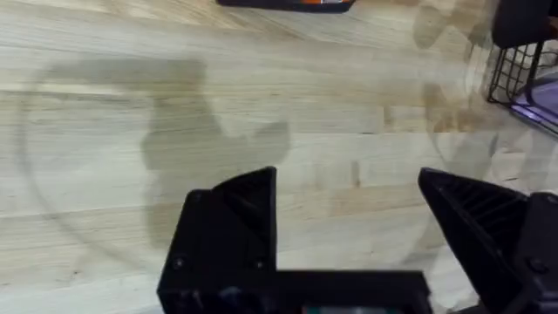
Question: Depth-wise, the point at 247,116 or the point at 500,100: which comes first?
Answer: the point at 247,116

Question: Depth-wise, the point at 71,136 or the point at 527,132: which comes first?
Answer: the point at 71,136

Question: Depth-wise, the point at 445,112 or the point at 98,42: which comes first?
Answer: the point at 98,42

Question: Is the point at 23,267 nearer than 60 cm to the camera or not? Yes or no?
Answer: yes

